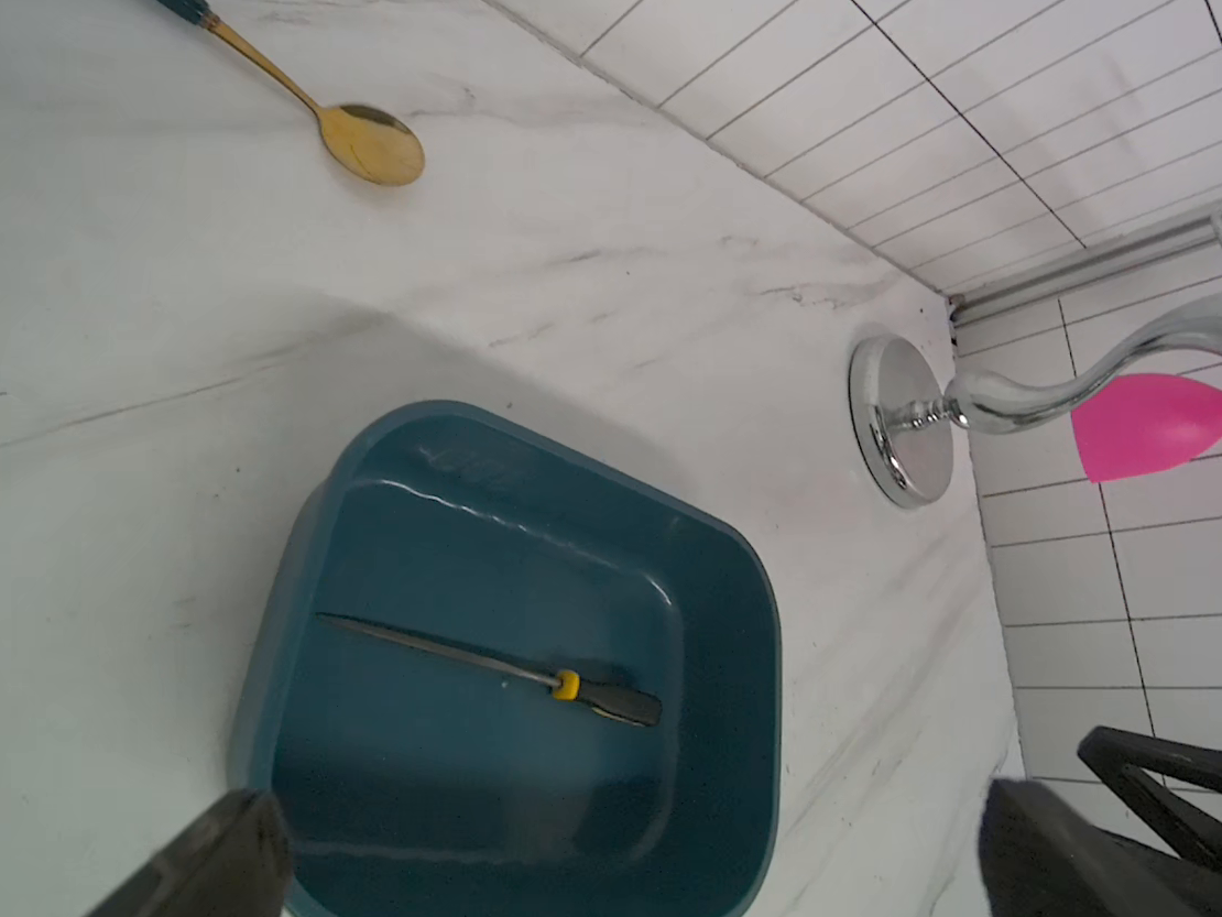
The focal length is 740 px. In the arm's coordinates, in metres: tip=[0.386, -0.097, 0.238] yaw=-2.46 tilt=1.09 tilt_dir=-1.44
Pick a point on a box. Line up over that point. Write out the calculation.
Box: at (732, 648)
Going straight down, the gripper lands at: (132, 759)
Error right in the picture ~ 0.259 m
Error up in the picture ~ 0.043 m
Picture right, in the arm's axes = (cos(yaw), sin(yaw)) = (cos(-2.46), sin(-2.46)) = (-0.777, -0.630)
Picture up, in the arm's axes = (-sin(yaw), cos(yaw)) = (0.630, -0.777)
Move = error right * picture right + error up * picture up = 0.259 * (-0.777, -0.630) + 0.043 * (0.630, -0.777) = (-0.174, -0.197) m
New position = tip + move = (0.386, -0.097) + (-0.174, -0.197) = (0.212, -0.294) m
Length of the move = sqrt((-0.174)**2 + (-0.197)**2) = 0.263 m
Lined up before moving (within 0.02 m)? 0.263 >= 0.02, so no
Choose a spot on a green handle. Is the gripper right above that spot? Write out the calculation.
Green handle: at (203, 15)
Going straight down, the gripper lands at: (132, 759)
Error right in the picture ~ -0.034 m, after correcting for the viewing angle (in raw pixels, the point is right of the landing spot)
Error up in the picture ~ 0.269 m
Picture right, in the arm's axes = (cos(yaw), sin(yaw)) = (cos(-2.46), sin(-2.46)) = (-0.777, -0.630)
Picture up, in the arm's axes = (-sin(yaw), cos(yaw)) = (0.630, -0.777)
Move = error right * picture right + error up * picture up = -0.034 * (-0.777, -0.630) + 0.269 * (0.630, -0.777) = (0.196, -0.188) m
New position = tip + move = (0.386, -0.097) + (0.196, -0.188) = (0.582, -0.285) m
Length of the move = sqrt(0.196**2 + (-0.188)**2) = 0.272 m
Lined up (within 0.02 m)? 0.272 >= 0.02, so no
